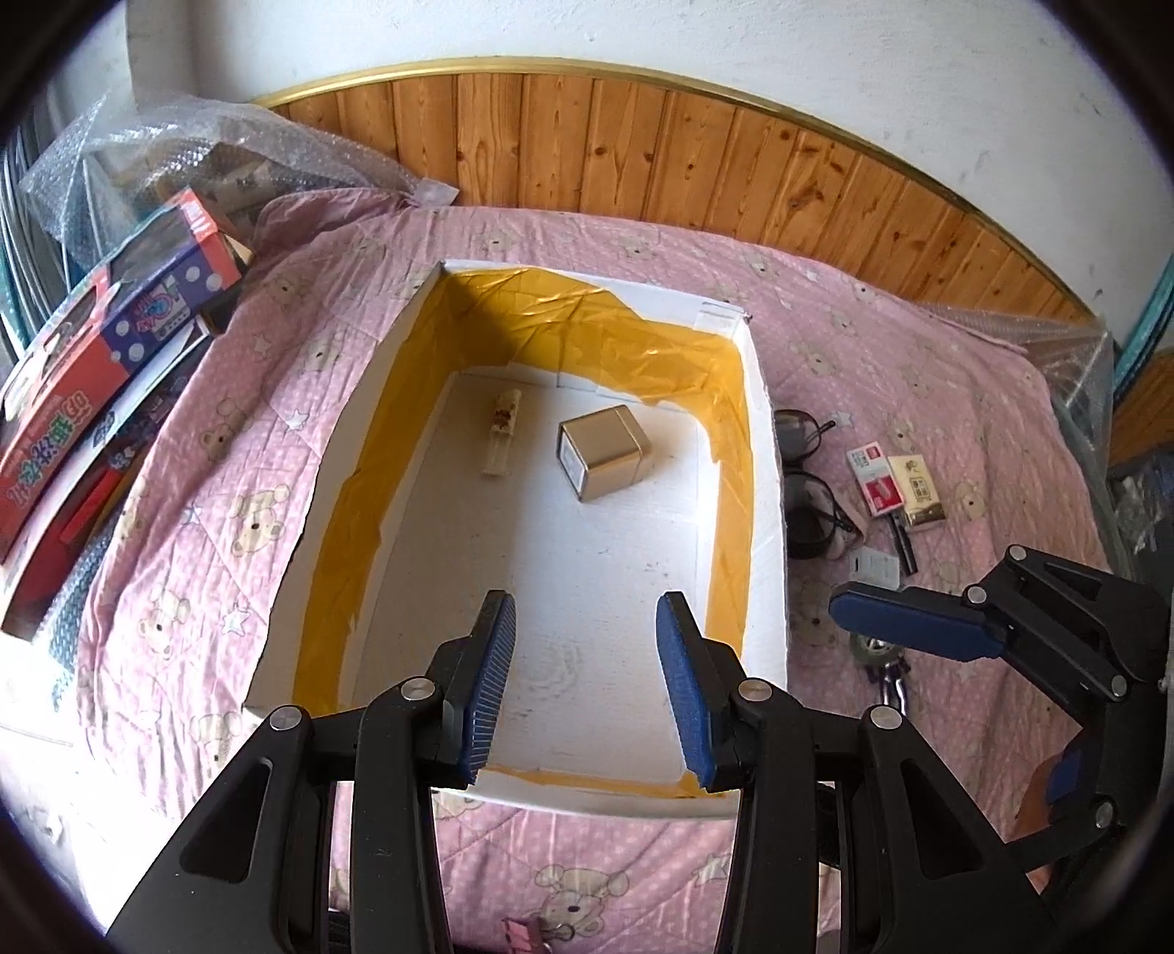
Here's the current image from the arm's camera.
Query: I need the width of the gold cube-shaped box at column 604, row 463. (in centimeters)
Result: 6.4 cm
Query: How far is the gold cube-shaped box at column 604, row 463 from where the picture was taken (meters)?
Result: 0.300 m
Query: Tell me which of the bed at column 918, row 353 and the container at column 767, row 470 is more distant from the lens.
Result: the bed
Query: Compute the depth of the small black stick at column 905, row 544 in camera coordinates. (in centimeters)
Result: 33.5 cm
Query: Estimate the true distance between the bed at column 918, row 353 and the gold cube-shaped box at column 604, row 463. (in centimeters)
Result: 55.4 cm
